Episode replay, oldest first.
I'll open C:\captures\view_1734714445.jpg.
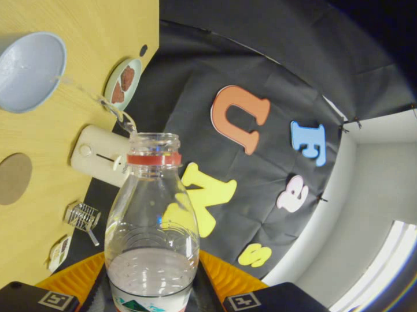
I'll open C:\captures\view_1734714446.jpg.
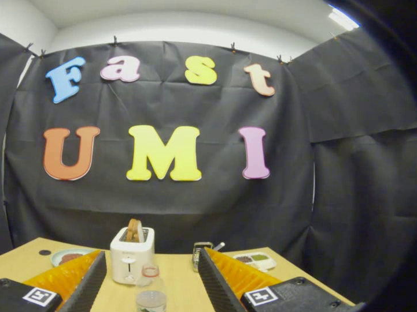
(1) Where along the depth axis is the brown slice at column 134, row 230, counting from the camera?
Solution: Approximately 20 inches
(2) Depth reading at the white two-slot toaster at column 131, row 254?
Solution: Approximately 16 inches
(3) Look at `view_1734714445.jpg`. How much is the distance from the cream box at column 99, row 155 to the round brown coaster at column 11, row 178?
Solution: Approximately 8 inches
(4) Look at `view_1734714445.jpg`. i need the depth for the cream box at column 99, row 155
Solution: Approximately 15 inches
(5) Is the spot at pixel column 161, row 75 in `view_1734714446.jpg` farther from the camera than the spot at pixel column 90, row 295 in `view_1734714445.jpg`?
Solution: Yes
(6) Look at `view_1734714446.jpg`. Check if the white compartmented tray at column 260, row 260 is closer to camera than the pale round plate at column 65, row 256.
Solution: No
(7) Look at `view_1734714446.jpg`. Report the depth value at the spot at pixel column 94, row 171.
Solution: Approximately 30 inches
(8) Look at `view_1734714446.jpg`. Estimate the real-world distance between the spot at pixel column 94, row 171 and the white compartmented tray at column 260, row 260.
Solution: Approximately 34 inches
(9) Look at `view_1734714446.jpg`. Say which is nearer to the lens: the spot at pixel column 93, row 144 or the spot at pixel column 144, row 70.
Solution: The spot at pixel column 93, row 144
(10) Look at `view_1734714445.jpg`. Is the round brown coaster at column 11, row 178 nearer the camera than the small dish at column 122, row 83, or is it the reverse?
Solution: The round brown coaster
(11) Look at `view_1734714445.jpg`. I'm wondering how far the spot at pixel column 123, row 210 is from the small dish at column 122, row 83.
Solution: Approximately 21 inches
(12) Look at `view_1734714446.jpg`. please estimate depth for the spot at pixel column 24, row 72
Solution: Approximately 28 inches
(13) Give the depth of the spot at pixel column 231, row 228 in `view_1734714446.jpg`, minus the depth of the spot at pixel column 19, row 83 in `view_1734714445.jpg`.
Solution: 31 inches
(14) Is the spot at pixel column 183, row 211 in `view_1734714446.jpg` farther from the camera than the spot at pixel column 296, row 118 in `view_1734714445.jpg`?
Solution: No
